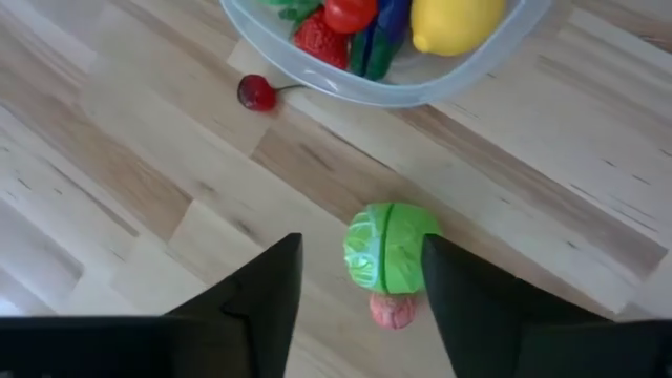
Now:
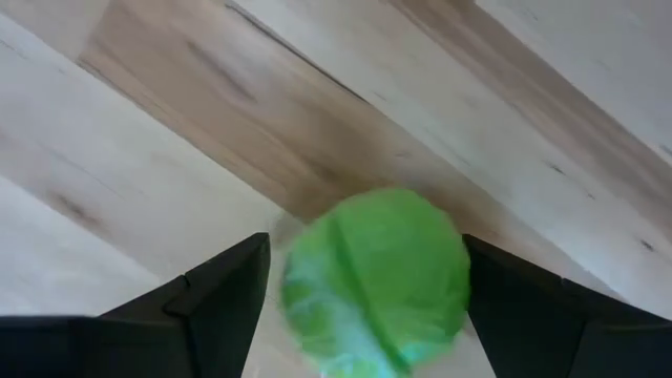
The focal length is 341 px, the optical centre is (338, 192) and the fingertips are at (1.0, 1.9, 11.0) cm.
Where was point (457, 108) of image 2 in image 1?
[441, 170]
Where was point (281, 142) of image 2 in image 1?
[348, 191]
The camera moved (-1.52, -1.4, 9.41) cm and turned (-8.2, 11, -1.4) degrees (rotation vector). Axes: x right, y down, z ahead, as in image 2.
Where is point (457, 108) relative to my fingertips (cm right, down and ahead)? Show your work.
Match in image 1: (441, 170)
Lens distortion: small
With the camera's turn undone = (441, 170) rotated by (8.2, -11, 1.4) degrees = (375, 124)
Parallax in x = 375 - 457 = -82 px
Pixels from centre = 375 - 338 = 37 px
Depth = (focal length * move right - pixels from centre * move ahead) / parallax = (341 * (-1.52) - 37 * 9.41) / (-82) = (-518.32 - 348.17) / (-82) = -866.49 / (-82) = 10.6 cm
Right of the camera = (x - centre x) * depth / focal length = (457 - 338) * 10.6 / 341 = 3.7 cm
Down from the camera = (y - centre y) * depth / focal length = (108 - 192) * 10.6 / 341 = -2.6 cm
From the fingertips = (right, down, depth) - fingertips = (3.7, -2.6, 10.6) - (1.0, 1.9, 11.0) = (2.7, -4.5, -0.4) cm
Between the fingers? no
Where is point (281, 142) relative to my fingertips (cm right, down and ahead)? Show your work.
Match in image 1: (348, 191)
Lens distortion: small
With the camera's turn undone = (348, 191) rotated by (8.2, -11, 1.4) degrees = (282, 141)
Parallax in x = 282 - 281 = 1 px, too small to triangulate
Estimated depth: about 10.7 cm
Right of the camera = (x - centre x) * depth / focal length = (281 - 338) * 10.7 / 341 = -1.8 cm
Down from the camera = (y - centre y) * depth / focal length = (142 - 192) * 10.7 / 341 = -1.6 cm
From the fingertips = (right, down, depth) - fingertips = (-1.8, -1.6, 10.7) - (1.0, 1.9, 11.0) = (-2.8, -3.5, -0.3) cm
Between the fingers? no
